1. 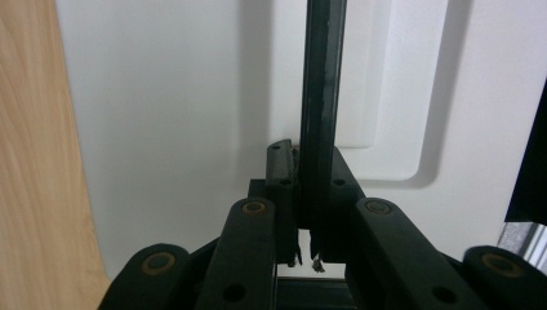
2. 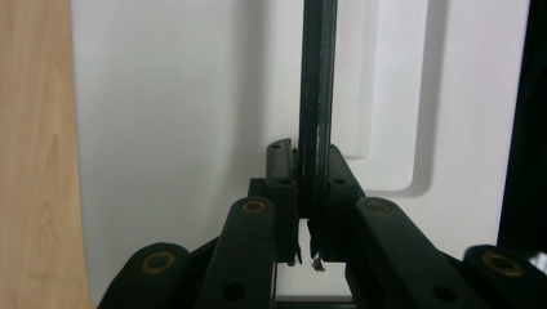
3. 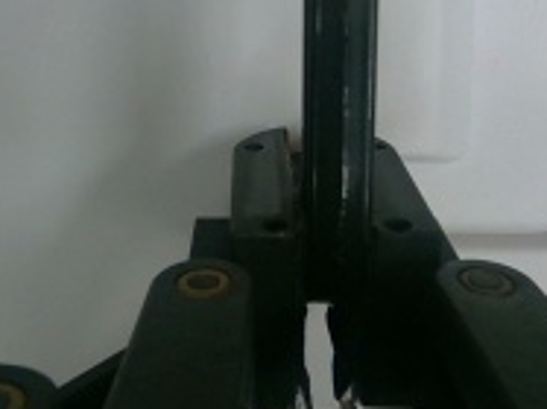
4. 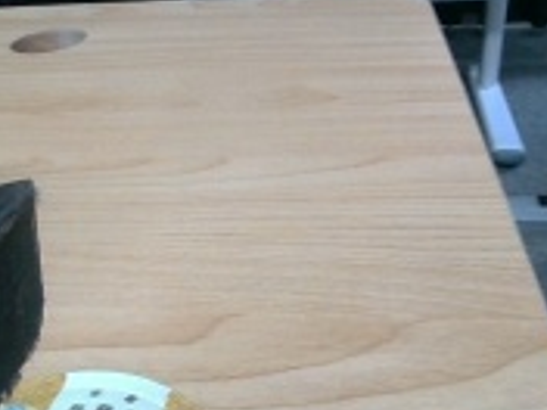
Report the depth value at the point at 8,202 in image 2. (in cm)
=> 28.9
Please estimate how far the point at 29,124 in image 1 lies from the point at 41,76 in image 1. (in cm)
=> 5.7
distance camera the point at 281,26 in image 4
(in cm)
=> 43.0
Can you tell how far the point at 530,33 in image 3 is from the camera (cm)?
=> 14.7
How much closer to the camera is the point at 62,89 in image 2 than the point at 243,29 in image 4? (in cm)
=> 15.2
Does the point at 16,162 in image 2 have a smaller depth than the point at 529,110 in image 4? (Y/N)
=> Y
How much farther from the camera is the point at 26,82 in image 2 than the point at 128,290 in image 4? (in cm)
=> 6.3
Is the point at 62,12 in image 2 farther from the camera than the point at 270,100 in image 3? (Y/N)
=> Y
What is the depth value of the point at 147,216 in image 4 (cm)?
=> 24.9
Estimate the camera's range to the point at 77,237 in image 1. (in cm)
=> 34.6
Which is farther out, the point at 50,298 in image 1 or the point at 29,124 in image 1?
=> point at 50,298 in image 1
